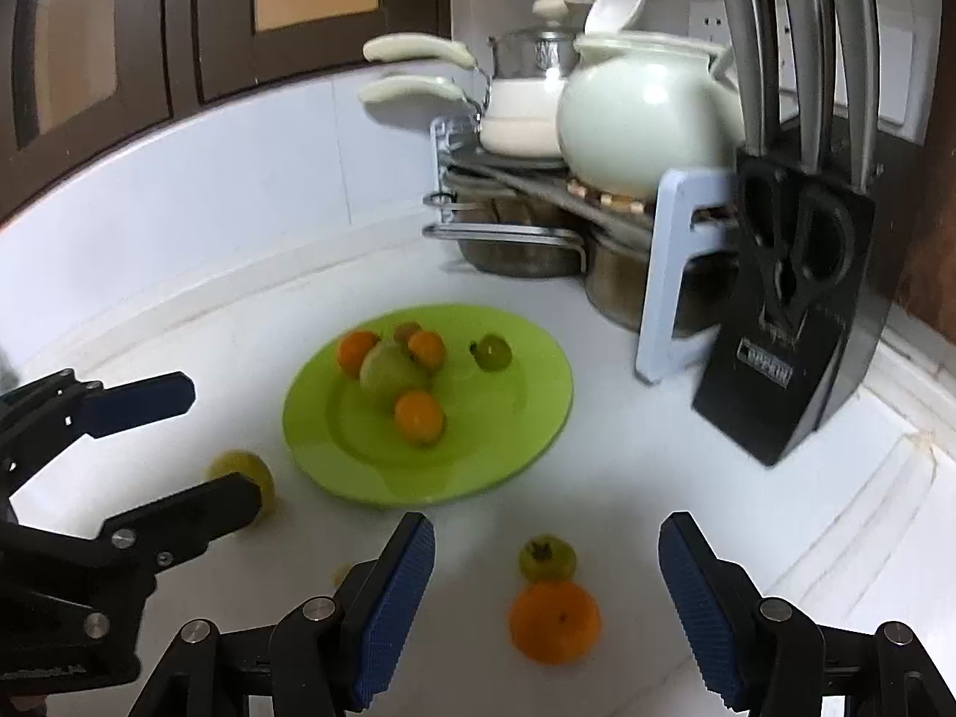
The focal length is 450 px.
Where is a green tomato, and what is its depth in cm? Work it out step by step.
Location: (546, 557)
Edge pixels: (518, 558), (576, 557)
Apparent size = √((576 − 518)² + (558 − 557)²) = 58 px
True size ≈ 2.9 cm
Depth = focal length × true size ÷ apparent size = 450 × 2.9 ÷ 58 = 22.5 cm
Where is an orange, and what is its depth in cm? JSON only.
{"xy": [554, 619], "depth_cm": 18.2}
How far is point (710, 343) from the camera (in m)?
0.36
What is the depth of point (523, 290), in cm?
47.5
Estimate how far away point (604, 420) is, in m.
0.33
